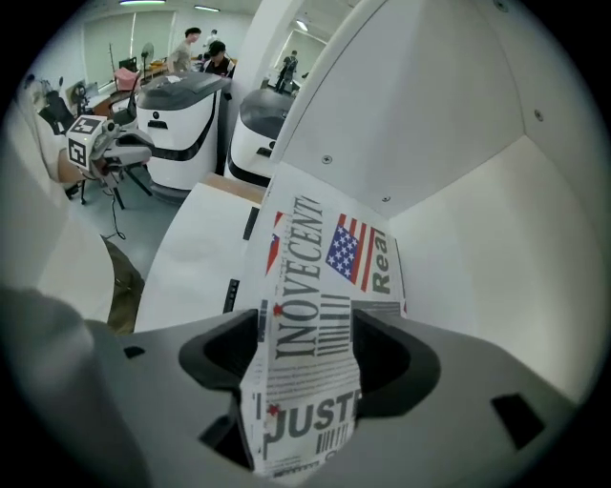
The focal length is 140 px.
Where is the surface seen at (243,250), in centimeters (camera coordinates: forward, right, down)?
(60.8, -27.0, 3.8)

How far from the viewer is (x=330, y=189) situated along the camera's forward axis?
0.725 ft

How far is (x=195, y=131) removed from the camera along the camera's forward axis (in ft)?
2.233

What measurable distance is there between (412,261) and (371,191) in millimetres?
137

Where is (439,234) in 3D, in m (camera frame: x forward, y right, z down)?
(0.174, 0.208, -0.010)

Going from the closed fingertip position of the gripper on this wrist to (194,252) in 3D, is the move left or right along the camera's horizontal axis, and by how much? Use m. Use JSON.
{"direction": "left", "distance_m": 0.458}

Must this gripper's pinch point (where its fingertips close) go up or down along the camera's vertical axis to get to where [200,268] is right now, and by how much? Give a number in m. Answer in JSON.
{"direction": "down", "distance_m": 0.056}

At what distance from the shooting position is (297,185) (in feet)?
0.622

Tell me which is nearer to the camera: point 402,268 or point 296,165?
point 296,165

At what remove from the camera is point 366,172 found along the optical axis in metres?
0.190

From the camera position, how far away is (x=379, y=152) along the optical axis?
15.8 centimetres

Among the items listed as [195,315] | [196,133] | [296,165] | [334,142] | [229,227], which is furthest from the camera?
[196,133]

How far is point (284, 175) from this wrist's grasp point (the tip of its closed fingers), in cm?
16.4

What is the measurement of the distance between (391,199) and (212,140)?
1359 millimetres

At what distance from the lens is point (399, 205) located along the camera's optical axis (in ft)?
0.771

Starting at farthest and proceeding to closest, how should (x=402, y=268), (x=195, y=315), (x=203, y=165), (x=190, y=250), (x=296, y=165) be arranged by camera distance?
(x=203, y=165)
(x=190, y=250)
(x=195, y=315)
(x=402, y=268)
(x=296, y=165)

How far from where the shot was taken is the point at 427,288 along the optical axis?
0.172 m

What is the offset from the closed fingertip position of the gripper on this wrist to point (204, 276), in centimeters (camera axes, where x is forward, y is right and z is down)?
(39.7, -39.6, 8.9)

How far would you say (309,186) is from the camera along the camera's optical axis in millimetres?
201

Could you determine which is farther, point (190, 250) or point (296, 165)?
point (190, 250)

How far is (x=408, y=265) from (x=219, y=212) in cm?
72.9

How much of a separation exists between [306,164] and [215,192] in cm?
64.9

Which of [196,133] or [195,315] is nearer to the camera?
[195,315]

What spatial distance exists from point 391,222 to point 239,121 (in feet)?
3.047

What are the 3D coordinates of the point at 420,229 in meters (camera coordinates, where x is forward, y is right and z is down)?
(0.207, 0.198, -0.021)

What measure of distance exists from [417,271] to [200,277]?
2.227 ft

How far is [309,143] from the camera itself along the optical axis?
163 mm
